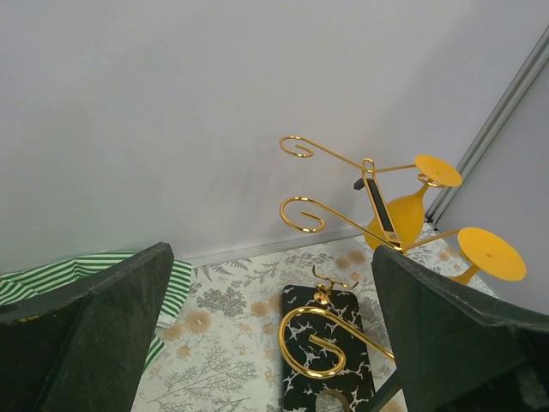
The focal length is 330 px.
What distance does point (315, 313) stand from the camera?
0.572 metres

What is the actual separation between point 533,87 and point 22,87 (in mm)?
846

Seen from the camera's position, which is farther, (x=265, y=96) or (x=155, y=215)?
(x=155, y=215)

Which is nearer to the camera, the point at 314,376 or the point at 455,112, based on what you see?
the point at 314,376

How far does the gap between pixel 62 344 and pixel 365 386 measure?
0.514m

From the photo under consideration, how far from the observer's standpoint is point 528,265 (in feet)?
2.328

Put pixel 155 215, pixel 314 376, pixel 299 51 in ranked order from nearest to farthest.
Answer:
pixel 299 51 → pixel 314 376 → pixel 155 215

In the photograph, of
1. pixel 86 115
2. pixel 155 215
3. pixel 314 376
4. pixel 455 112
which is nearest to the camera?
pixel 86 115

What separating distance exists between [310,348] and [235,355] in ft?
0.385

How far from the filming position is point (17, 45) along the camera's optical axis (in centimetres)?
32.7

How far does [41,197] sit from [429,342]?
1.666 feet

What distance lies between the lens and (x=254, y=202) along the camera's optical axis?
0.616 metres

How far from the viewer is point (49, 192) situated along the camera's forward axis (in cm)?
44.5

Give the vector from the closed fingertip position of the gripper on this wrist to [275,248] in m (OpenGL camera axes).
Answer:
(0.002, -0.061, -0.551)

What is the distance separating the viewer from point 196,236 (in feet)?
2.027

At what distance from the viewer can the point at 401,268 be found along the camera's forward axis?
11.7cm

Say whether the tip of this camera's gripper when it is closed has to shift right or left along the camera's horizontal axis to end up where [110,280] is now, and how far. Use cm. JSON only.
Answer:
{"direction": "left", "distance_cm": 4.6}

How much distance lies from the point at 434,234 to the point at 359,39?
0.546 metres

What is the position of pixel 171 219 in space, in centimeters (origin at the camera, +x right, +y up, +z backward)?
(-17.7, -1.5, -56.5)

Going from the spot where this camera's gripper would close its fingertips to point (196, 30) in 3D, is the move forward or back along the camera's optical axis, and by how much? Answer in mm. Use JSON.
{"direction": "forward", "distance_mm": 231}

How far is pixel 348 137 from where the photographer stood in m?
0.595

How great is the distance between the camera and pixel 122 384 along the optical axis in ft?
0.341

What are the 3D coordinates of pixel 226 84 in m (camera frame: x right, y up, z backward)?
(-0.066, 0.166, -0.439)

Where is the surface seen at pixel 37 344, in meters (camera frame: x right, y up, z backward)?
(-0.049, -0.027, -0.067)

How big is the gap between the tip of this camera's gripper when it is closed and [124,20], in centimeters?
33.3

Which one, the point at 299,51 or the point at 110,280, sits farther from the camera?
the point at 299,51

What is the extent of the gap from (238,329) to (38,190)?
35.4 centimetres
